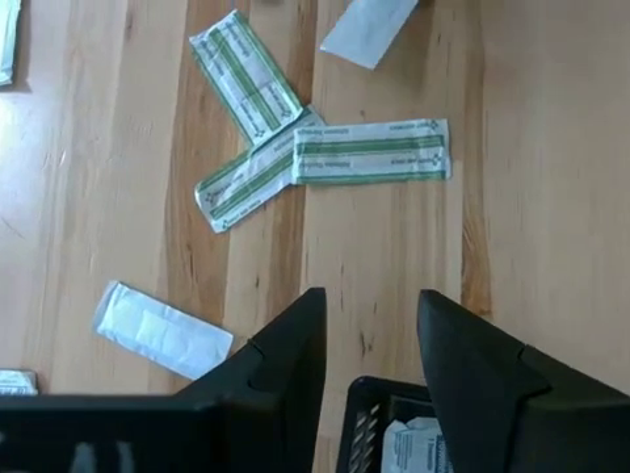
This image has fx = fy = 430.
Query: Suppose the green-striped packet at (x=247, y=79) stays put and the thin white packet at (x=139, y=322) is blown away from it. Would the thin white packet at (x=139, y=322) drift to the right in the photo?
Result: no
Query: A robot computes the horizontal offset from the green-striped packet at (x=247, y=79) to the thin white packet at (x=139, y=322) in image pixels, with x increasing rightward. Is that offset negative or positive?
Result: negative
